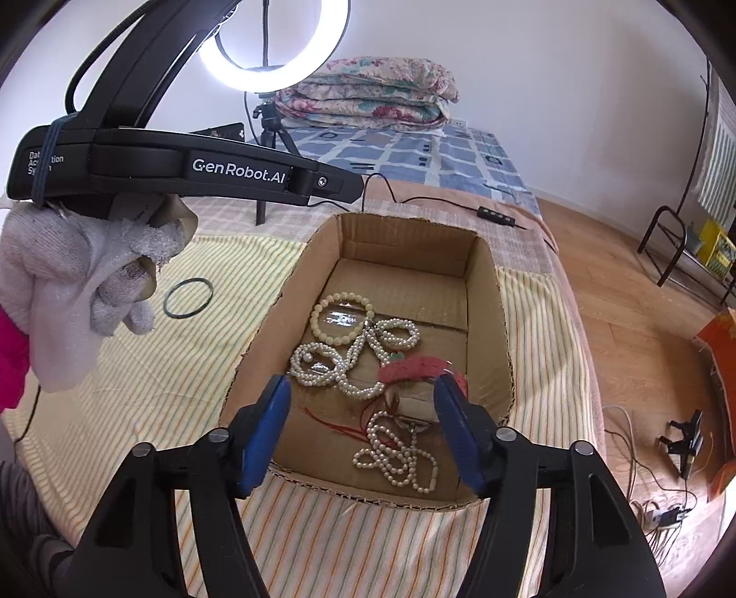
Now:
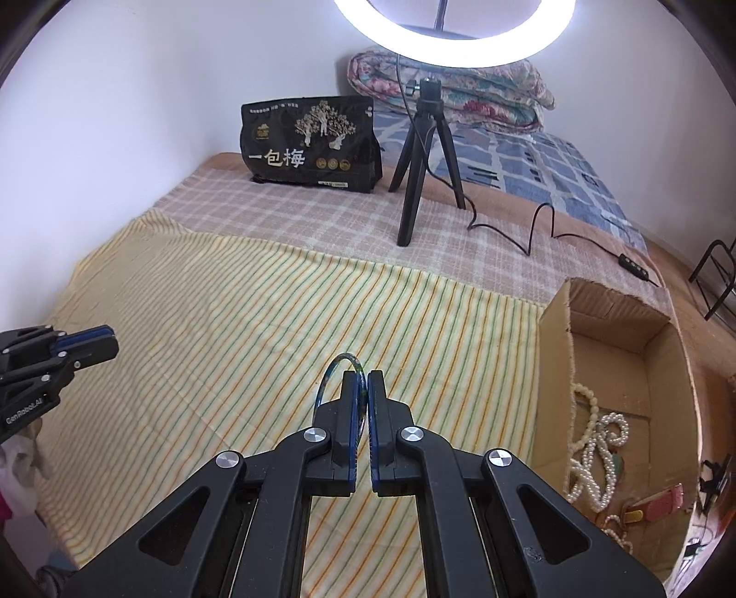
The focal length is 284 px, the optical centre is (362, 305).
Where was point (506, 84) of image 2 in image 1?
[408, 86]
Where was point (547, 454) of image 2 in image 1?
[283, 328]
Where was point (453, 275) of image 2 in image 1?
[278, 236]
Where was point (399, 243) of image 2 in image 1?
[256, 223]
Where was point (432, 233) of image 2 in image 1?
[280, 213]
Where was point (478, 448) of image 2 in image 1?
[254, 336]
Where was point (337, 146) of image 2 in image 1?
hidden
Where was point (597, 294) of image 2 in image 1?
[374, 223]
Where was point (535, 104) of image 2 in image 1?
[438, 100]
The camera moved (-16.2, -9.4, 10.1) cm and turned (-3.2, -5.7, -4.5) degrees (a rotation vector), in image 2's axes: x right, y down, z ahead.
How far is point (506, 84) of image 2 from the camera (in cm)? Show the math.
Match in image 1: (408, 86)
Lens distortion: too large to triangulate
Estimated depth ≈ 61.6 cm
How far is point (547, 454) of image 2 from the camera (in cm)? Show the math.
Match in image 1: (283, 328)
Lens distortion: too large to triangulate
Estimated depth ≈ 13.5 cm
